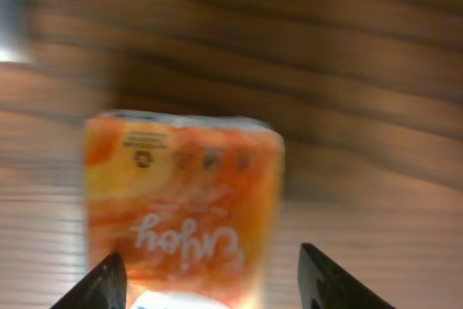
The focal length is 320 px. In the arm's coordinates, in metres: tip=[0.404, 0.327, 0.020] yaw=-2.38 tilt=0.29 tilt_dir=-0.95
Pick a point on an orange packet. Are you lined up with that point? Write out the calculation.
Orange packet: pixel (181, 222)
Spot straight below the gripper: (202, 272)
Gap right in the picture ~ -0.005 m
Gap up in the picture ~ 0.016 m
Picture right, in the arm's axes = (cos(yaw), sin(yaw)) = (cos(-2.38), sin(-2.38)) = (-0.724, -0.690)
Picture up, in the arm's axes = (-sin(yaw), cos(yaw)) = (0.690, -0.724)
Move = gap right * picture right + gap up * picture up = -0.005 * (-0.724, -0.690) + 0.016 * (0.690, -0.724) = (0.015, -0.008) m
Target = tip + move = (0.404, 0.327) + (0.015, -0.008) = (0.419, 0.319) m
Length of the move = sqrt(0.015**2 + (-0.008)**2) = 0.017 m
Lined up (within 0.02 m)? 0.017 < 0.02, so yes
